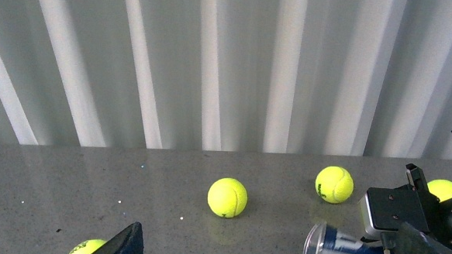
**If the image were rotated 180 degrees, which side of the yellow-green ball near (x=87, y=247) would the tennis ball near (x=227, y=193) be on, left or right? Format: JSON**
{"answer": "left"}

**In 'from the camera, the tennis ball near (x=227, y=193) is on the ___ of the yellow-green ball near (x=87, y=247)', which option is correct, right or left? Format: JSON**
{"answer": "right"}

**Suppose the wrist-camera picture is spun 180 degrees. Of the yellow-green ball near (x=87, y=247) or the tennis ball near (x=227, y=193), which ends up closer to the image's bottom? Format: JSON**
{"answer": "the tennis ball"}

